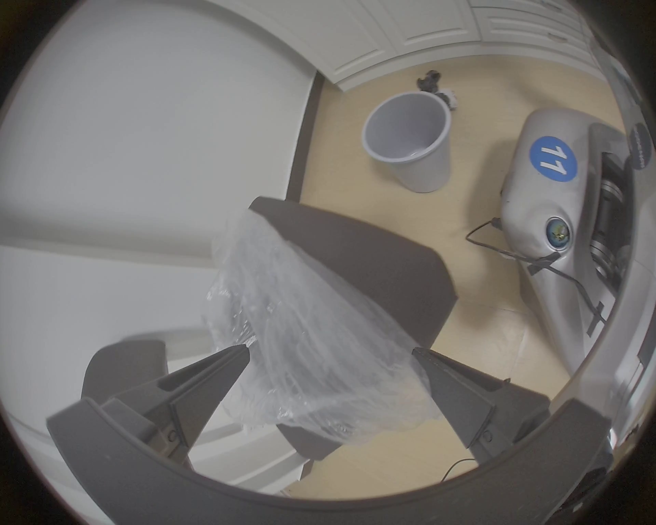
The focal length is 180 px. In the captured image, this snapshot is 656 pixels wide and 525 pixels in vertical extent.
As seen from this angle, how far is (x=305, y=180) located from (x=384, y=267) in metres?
0.924

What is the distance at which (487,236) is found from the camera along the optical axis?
38.9 centimetres

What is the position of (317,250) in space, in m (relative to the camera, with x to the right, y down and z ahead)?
(-0.011, -0.014, 0.186)

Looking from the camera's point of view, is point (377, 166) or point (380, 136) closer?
point (380, 136)

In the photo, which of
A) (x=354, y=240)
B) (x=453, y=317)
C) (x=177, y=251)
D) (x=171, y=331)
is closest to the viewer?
(x=354, y=240)

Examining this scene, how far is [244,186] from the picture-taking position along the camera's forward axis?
2.308 ft

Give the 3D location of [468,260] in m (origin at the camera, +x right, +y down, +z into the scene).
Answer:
(0.405, -0.006, 0.425)

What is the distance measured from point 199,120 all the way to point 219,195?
33.8 centimetres

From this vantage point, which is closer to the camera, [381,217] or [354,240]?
[354,240]

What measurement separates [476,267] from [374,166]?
522mm

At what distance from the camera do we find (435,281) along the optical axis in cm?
11.7

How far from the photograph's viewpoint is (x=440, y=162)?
35.4cm

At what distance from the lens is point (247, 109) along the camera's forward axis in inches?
24.57

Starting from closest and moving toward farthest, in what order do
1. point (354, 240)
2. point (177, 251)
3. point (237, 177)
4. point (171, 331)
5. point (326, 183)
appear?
point (354, 240) → point (171, 331) → point (177, 251) → point (237, 177) → point (326, 183)

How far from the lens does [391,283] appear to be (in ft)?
0.435

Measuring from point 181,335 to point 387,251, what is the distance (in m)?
0.522

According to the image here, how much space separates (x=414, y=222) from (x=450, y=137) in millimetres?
340

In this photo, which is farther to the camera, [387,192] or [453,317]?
[387,192]

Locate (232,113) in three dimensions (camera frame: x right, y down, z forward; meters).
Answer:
(-0.424, -0.666, 0.579)

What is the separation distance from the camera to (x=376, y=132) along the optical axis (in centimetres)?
42.8

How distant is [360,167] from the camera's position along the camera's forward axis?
69.4 cm

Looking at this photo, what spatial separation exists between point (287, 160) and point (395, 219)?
0.644m

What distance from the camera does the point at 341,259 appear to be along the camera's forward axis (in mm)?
165
